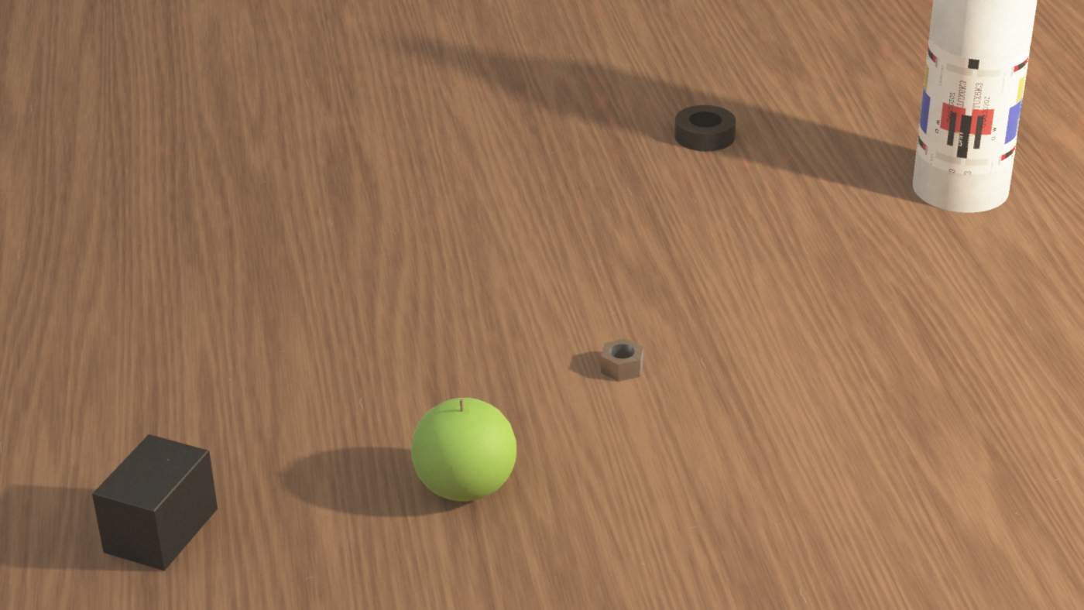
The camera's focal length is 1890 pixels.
Operator: Would the nut at [622, 359] make it through a 0.05 ft-wide passage?
[A] Yes
[B] No
Robot: B
Operator: Width of the box at [155, 502] greater than 0.7 ft?
[A] Yes
[B] No
Robot: B
Operator: Verify: width of the roll of tape at [704, 128] > 0.09 ft?
[A] No
[B] Yes
Robot: B
